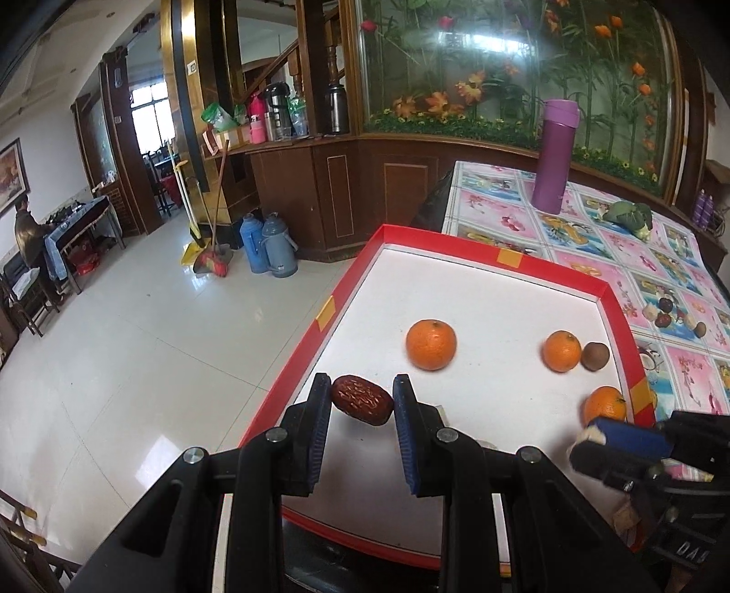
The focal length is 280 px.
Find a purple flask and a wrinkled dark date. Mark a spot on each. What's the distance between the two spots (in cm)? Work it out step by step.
Purple flask: at (561, 118), depth ≈ 29.6 cm
Wrinkled dark date: at (363, 400), depth ≈ 10.9 cm
Offset in the image plane ≈ 48.3 cm
Depth offset = 29.6 − 10.9 = 18.7 cm
Total distance = √(offset in the image plane² + depth offset²) = √(48.3² + 18.7²) = 51.8 cm
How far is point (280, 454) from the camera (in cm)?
7.2
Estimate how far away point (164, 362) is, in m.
1.189
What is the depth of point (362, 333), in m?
0.210
